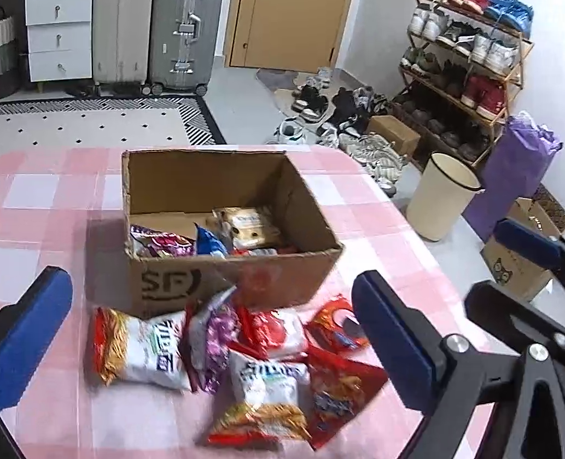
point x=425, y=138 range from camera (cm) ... 205
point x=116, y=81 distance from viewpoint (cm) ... 183
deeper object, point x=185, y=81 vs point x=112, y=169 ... point x=185, y=81
